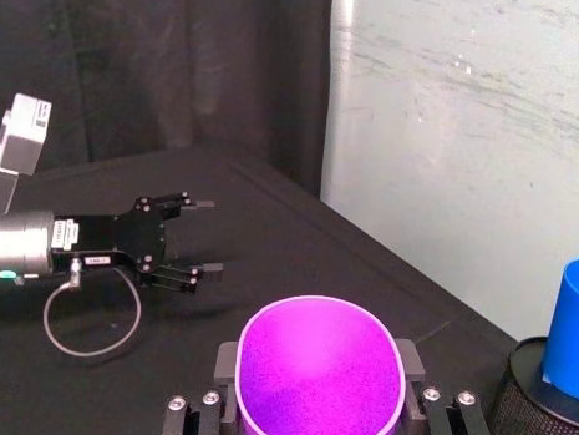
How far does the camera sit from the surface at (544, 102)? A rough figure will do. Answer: around 70 cm
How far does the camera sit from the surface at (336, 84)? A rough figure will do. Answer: around 110 cm
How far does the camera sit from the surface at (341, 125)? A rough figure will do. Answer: around 113 cm
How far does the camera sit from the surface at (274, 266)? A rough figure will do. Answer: around 61 cm
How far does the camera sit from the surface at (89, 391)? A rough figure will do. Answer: around 43 cm
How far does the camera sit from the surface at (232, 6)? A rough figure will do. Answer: around 86 cm
